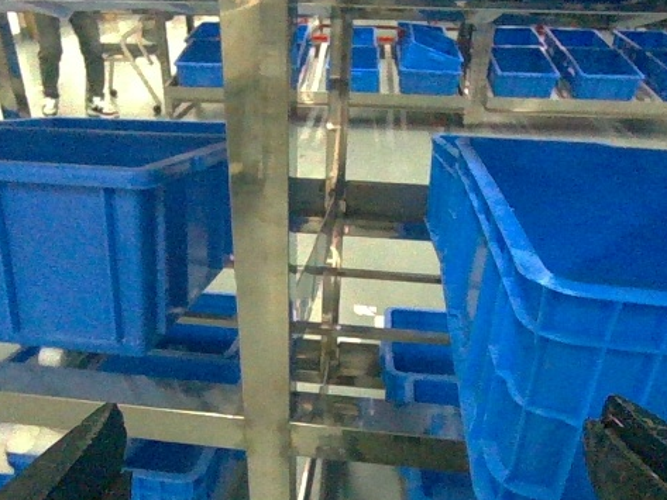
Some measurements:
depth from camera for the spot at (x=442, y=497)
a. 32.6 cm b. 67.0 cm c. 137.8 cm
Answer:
b.
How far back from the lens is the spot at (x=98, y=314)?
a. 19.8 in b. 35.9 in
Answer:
a.
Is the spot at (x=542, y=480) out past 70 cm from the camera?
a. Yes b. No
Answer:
b.
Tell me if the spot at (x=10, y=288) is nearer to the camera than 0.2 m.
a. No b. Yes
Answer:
a.
